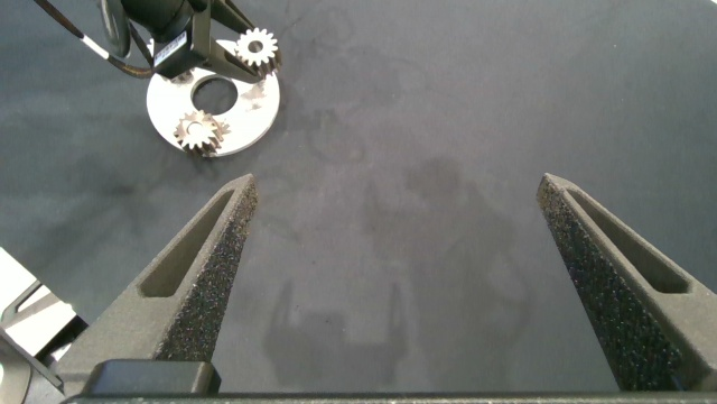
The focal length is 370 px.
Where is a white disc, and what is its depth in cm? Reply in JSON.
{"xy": [250, 117], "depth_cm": 39.1}
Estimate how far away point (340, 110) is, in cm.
41.2
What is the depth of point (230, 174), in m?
0.381
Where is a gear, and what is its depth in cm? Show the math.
Location: (258, 49)
Endpoints: (248, 65), (272, 34)
Size in pixels = sqrt((272 - 248)^2 + (65 - 34)^2) = 39 px
Physical size ≈ 3.9 cm
Distance from the camera = focal length * physical size / size in pixels = 370 * 3.9 / 39 = 37.0 cm
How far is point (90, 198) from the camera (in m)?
0.362
